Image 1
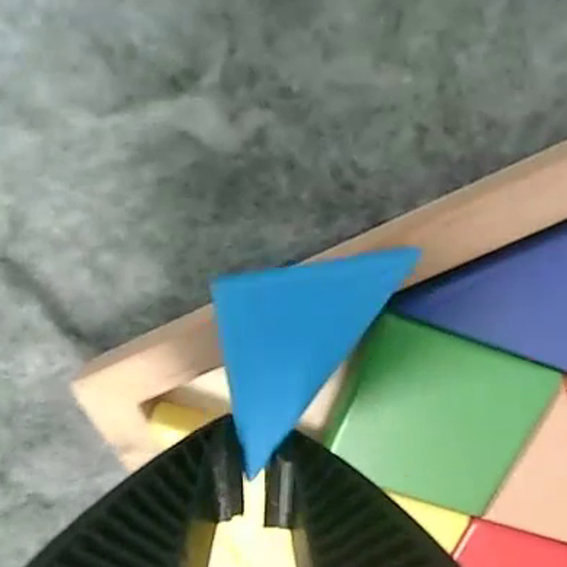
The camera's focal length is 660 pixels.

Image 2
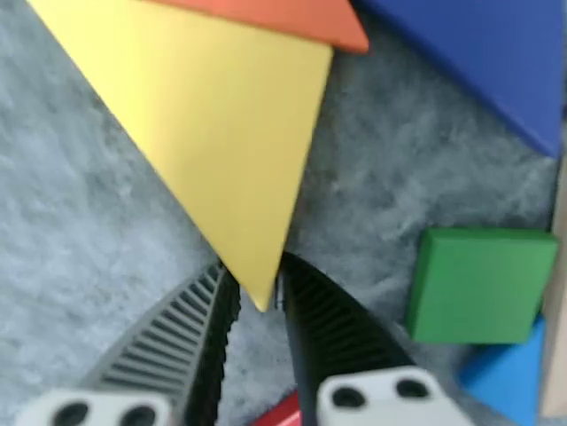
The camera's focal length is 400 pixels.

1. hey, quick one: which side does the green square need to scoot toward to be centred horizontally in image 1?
left
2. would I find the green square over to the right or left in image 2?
right
